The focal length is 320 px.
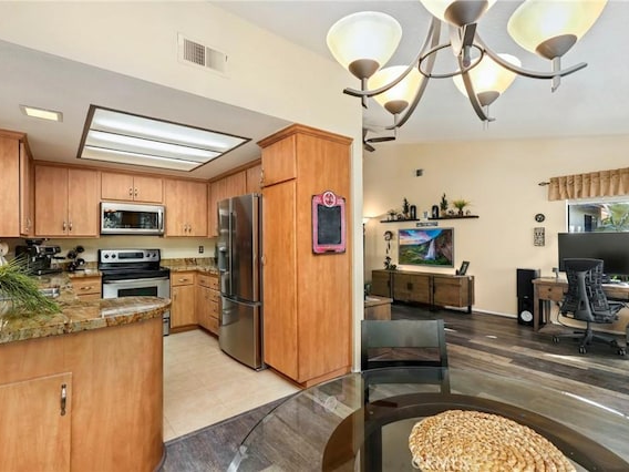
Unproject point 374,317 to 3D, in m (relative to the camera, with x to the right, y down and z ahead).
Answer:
(0.72, 0.96, 3.69)

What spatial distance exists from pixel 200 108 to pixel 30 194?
2.60m

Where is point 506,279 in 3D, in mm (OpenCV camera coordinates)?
(3310, 752, 5286)

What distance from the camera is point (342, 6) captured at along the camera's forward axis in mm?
2087

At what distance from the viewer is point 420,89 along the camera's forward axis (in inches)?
68.6

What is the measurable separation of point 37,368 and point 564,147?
627cm

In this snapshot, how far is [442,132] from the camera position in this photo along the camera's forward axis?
4.87m

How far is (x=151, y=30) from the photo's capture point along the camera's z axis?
1.94 m

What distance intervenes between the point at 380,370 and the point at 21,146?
3421mm

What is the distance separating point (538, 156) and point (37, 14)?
19.6 feet

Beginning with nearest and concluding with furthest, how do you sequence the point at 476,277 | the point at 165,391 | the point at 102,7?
the point at 102,7 < the point at 165,391 < the point at 476,277

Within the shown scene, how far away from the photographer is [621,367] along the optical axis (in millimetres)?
3126

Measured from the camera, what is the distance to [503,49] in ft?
7.90

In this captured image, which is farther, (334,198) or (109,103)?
(334,198)

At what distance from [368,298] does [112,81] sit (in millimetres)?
3228

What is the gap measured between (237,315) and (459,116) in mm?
3625

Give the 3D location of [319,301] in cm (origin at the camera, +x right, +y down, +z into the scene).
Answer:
(5, 59, 283)

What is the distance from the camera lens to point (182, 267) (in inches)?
195

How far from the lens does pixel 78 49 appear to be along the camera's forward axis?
1.73 meters

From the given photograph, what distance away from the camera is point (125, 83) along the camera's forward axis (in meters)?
1.95

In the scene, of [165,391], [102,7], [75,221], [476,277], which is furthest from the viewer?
[476,277]

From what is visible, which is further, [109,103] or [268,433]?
[109,103]

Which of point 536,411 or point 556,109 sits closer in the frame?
point 536,411
